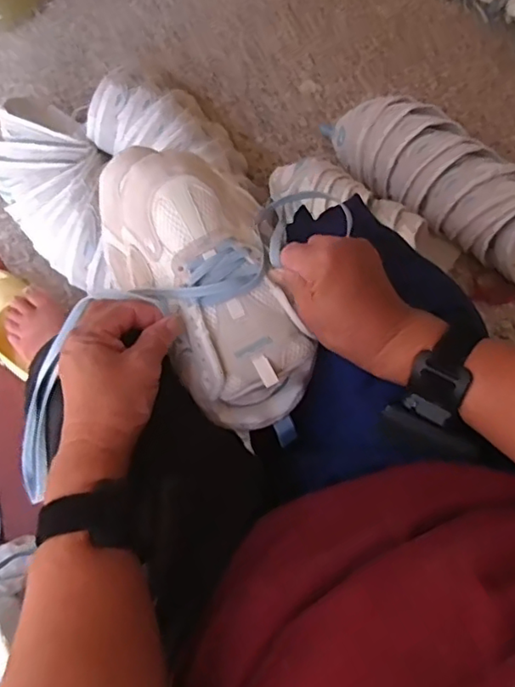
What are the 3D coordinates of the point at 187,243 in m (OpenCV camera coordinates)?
(-0.054, -0.078, 0.451)

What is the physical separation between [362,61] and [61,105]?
22.48 inches

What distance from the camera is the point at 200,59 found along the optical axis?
3.522 ft

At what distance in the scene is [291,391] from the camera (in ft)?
1.551

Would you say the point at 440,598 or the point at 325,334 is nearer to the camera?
the point at 440,598

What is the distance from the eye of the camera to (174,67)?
1077mm

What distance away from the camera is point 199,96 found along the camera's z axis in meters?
1.046

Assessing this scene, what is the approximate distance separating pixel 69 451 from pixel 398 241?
35.1 cm

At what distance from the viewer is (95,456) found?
0.365 metres

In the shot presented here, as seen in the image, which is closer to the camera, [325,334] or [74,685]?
[74,685]

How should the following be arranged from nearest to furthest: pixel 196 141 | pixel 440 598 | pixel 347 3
1. pixel 440 598
2. pixel 196 141
3. pixel 347 3

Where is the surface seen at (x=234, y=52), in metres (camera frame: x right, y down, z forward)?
(-0.046, -0.565, 1.076)

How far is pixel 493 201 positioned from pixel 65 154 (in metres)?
0.643

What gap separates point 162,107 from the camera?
0.859 meters

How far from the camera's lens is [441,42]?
1063 mm

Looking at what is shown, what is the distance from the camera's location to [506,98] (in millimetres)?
1020

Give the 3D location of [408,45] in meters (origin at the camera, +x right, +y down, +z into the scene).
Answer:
(0.295, -0.582, 1.065)

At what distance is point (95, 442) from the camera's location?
1.202 ft

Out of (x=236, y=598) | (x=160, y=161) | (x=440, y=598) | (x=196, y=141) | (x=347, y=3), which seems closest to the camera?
(x=440, y=598)

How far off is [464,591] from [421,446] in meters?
0.133

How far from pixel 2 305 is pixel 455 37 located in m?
0.950

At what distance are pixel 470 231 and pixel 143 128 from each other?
1.698ft

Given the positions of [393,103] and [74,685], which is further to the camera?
[393,103]
